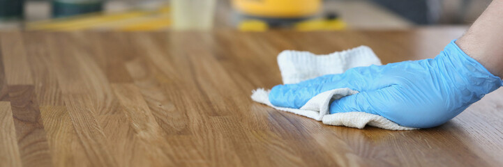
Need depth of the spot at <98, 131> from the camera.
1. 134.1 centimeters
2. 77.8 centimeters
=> 2.
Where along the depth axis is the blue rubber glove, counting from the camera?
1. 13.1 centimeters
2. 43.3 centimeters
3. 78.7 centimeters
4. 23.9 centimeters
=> 3.
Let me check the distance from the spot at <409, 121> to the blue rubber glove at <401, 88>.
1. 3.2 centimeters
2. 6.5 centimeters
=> 1.
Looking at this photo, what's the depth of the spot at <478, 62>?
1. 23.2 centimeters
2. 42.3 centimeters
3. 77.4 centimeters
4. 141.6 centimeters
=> 3.
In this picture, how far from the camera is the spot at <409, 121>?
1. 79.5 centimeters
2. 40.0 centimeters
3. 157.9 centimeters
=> 1.
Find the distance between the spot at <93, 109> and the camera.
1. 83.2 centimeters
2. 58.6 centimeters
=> 1.
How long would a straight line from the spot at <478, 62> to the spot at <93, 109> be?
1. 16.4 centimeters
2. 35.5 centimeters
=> 2.
